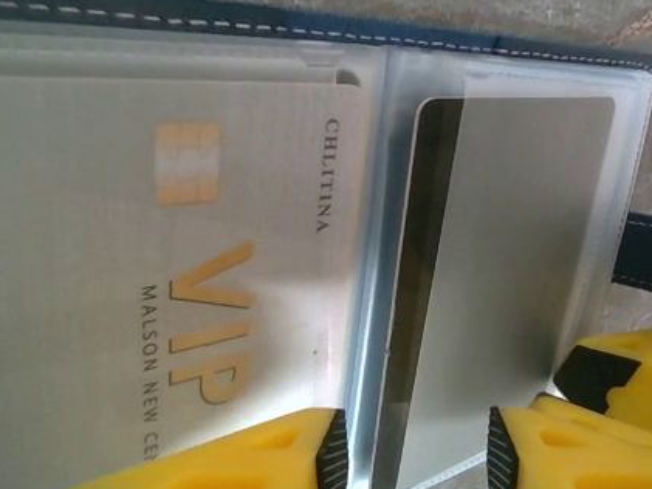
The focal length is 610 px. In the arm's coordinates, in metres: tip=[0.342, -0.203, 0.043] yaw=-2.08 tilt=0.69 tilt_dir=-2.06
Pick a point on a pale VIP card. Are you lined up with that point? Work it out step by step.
Pale VIP card: pixel (154, 287)
Spot straight below the gripper: (341, 367)
Error right in the picture ≈ -0.027 m
Error up in the picture ≈ 0.027 m
Picture right, in the arm's axes = (cos(yaw), sin(yaw)) = (cos(-2.08), sin(-2.08)) = (-0.487, -0.873)
Picture up, in the arm's axes = (-sin(yaw), cos(yaw)) = (0.873, -0.487)
Move = error right × picture right + error up × picture up = -0.027 × (-0.487, -0.873) + 0.027 × (0.873, -0.487) = (0.037, 0.010) m
Target = tip + move = (0.342, -0.203) + (0.037, 0.010) = (0.379, -0.193) m
Distance to move = √(0.037² + 0.010²) = 0.038 m
Lined up (within 0.02 m)? 0.038 ≥ 0.02, so no
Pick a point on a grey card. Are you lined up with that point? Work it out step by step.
Grey card: pixel (518, 256)
Spot straight below the gripper: (341, 367)
Error right in the picture ≈ 0.044 m
Error up in the picture ≈ 0.007 m
Picture right, in the arm's axes = (cos(yaw), sin(yaw)) = (cos(-2.08), sin(-2.08)) = (-0.487, -0.873)
Picture up, in the arm's axes = (-sin(yaw), cos(yaw)) = (0.873, -0.487)
Move = error right × picture right + error up × picture up = 0.044 × (-0.487, -0.873) + 0.007 × (0.873, -0.487) = (-0.015, -0.042) m
Target = tip + move = (0.342, -0.203) + (-0.015, -0.042) = (0.327, -0.245) m
Distance to move = √((-0.015)² + (-0.042)²) = 0.045 m
Lined up (within 0.02 m)? 0.045 ≥ 0.02, so no
